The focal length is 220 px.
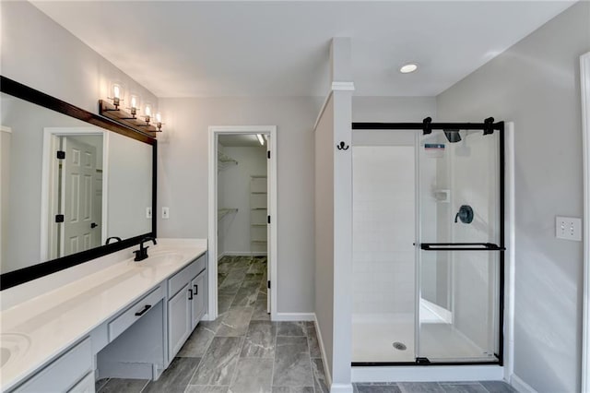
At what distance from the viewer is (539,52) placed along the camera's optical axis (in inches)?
59.6

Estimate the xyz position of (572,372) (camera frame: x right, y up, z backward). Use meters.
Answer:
(1.65, -1.05, -1.34)

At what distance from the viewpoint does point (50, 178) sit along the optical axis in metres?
1.40

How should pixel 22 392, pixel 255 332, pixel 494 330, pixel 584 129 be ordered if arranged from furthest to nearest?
pixel 255 332, pixel 494 330, pixel 584 129, pixel 22 392

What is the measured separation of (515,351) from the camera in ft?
5.42

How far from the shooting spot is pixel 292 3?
1.31 meters

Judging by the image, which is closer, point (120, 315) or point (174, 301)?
point (120, 315)

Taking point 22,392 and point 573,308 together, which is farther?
point 573,308

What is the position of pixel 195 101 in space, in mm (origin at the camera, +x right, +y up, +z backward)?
(-1125, 1073, -2541)

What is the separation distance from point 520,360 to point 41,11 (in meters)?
3.95

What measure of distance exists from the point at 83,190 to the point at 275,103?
1.89 m

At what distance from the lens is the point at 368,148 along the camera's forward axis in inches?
102

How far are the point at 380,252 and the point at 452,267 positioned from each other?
2.32 ft

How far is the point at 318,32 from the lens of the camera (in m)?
1.54

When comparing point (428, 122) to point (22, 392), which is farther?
point (428, 122)

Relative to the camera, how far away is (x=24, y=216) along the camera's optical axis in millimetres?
1271

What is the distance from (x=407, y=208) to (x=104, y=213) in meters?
2.96

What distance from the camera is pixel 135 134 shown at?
2.19m

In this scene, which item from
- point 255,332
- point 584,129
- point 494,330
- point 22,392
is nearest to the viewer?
point 22,392

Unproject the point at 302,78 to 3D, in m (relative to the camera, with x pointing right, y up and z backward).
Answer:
(0.08, 1.14, -2.18)

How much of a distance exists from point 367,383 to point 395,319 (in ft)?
3.35

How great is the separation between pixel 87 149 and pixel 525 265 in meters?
3.32

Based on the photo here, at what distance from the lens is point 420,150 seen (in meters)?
1.81
